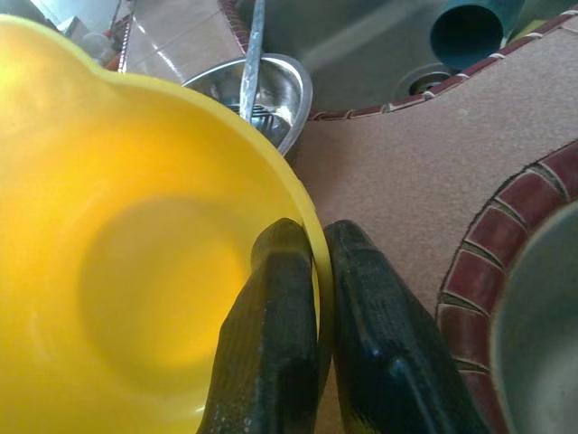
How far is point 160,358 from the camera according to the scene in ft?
0.42

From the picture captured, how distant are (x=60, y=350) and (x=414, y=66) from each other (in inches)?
18.83

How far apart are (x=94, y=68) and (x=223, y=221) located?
0.06 m

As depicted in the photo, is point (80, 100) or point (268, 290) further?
point (80, 100)

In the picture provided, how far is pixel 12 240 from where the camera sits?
130 millimetres

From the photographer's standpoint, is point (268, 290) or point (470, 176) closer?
point (268, 290)

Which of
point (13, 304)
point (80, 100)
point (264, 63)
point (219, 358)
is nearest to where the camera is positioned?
point (219, 358)

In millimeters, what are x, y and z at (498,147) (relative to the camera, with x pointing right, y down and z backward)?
(81, -25, -141)

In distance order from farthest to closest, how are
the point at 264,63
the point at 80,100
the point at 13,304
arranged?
the point at 264,63, the point at 13,304, the point at 80,100

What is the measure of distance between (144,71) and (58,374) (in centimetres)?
33.7

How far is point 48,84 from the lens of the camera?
10.3 centimetres

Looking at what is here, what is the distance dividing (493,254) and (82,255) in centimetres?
14.8

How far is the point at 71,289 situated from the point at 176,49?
32.4 centimetres

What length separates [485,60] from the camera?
17.6cm

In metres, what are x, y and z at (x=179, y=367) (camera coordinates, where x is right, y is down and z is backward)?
(-0.038, 0.054, -0.126)

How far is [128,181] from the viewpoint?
0.13 meters

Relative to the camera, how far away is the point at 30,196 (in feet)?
0.42

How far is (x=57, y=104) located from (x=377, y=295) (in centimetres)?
10.9

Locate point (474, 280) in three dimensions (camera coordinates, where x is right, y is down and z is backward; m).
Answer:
(0.062, 0.023, -0.122)

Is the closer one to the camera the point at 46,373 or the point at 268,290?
the point at 268,290

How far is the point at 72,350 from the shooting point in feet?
0.43

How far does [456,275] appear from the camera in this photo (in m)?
0.12

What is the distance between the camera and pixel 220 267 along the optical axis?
0.416 feet
